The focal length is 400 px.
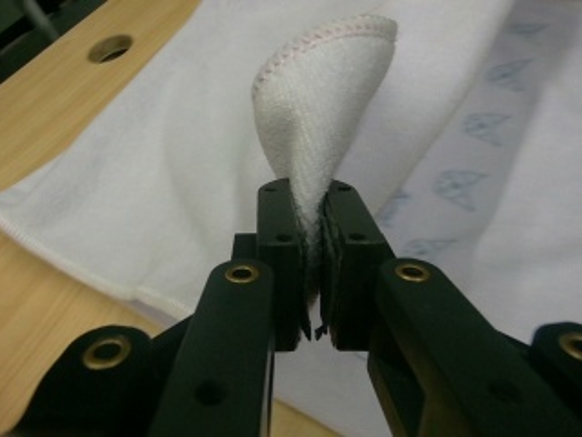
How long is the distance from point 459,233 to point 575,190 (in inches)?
2.69

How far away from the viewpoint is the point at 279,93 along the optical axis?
0.361 ft

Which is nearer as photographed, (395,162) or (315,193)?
(315,193)

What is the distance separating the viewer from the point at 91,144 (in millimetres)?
308

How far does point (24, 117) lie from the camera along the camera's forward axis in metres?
0.347

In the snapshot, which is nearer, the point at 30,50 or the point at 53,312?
the point at 53,312

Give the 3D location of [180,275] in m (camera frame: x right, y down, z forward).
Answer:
(-0.064, 0.033, 0.227)

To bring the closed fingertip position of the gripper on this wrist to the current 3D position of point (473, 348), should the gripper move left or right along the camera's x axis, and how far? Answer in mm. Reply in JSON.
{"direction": "right", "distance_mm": 21}

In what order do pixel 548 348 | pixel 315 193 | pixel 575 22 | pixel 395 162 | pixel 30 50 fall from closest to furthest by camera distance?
pixel 548 348
pixel 315 193
pixel 395 162
pixel 575 22
pixel 30 50

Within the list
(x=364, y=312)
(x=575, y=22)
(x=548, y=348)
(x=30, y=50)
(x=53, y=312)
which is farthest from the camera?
(x=30, y=50)

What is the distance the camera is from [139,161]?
288 millimetres

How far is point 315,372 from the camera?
186 mm

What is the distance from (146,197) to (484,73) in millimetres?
252

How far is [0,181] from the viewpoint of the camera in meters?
0.301

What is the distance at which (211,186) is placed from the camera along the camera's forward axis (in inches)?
10.33

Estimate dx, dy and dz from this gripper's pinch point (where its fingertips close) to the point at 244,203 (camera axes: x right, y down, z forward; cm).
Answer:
(-3.5, -1.6, 13.4)

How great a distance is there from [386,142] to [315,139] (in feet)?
0.246

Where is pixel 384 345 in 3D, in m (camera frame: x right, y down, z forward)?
(0.019, 0.025, 0.080)

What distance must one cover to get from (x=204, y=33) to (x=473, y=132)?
265 millimetres

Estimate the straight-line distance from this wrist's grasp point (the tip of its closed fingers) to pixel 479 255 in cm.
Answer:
13.0

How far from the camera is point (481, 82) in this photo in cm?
27.7

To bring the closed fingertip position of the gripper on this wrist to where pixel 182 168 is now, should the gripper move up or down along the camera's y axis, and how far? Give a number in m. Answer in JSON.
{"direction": "up", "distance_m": 0.042}

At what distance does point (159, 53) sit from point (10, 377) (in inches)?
11.55

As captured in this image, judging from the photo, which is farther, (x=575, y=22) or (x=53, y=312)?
(x=575, y=22)

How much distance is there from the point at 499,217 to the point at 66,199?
28.2 centimetres

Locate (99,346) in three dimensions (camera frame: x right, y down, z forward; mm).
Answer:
(-31, 20, 61)

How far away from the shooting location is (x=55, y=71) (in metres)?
0.385
